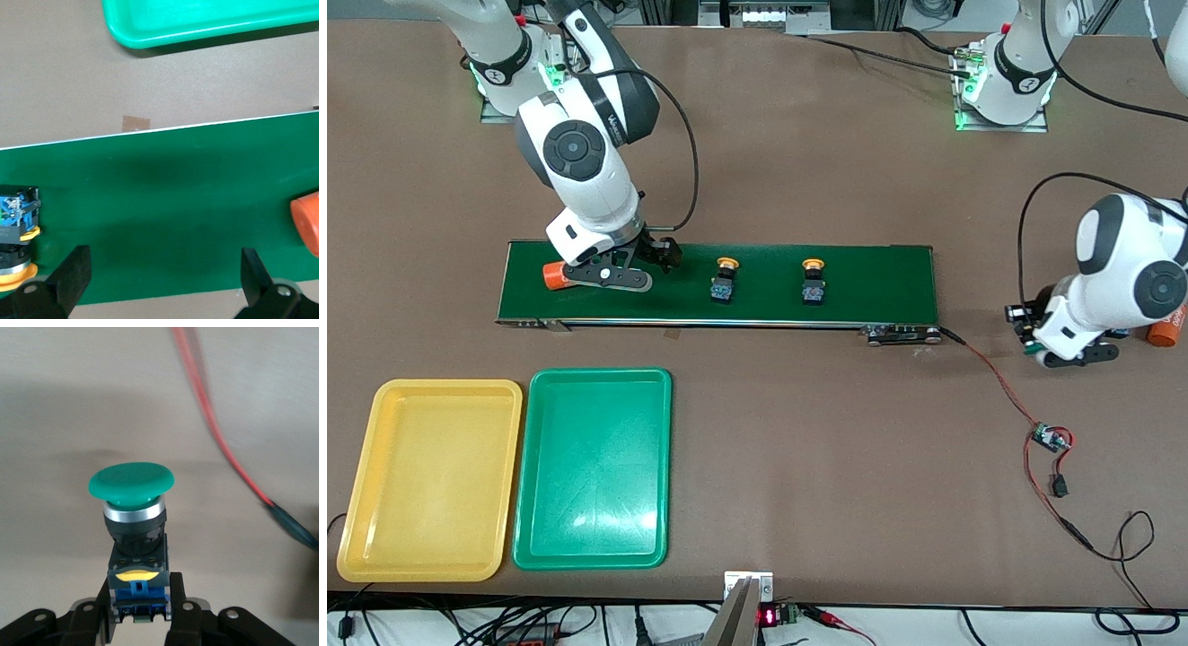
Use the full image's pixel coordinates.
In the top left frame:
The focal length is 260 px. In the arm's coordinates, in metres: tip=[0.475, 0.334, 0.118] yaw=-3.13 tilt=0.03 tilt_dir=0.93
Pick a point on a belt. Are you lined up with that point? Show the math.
Belt: pixel (170, 185)
Where the gripper would land: (172, 223)
Error right in the picture ≈ -0.001 m
Error up in the picture ≈ 0.032 m
Picture right, in the arm's axes = (cos(yaw), sin(yaw)) = (cos(-3.13), sin(-3.13)) = (-1.000, -0.012)
Picture up, in the arm's axes = (-sin(yaw), cos(yaw)) = (0.012, -1.000)
Move = error right · picture right + error up · picture up = -0.001 · (-1.000, -0.012) + 0.032 · (0.012, -1.000) = (0.001, -0.032) m
New position = tip + move = (0.475, 0.334) + (0.001, -0.032) = (0.476, 0.302) m
Length of the move = √(0.001² + (-0.032)²) = 0.032 m
Lined up (within 0.02 m)? 0.032 ≥ 0.02, so no
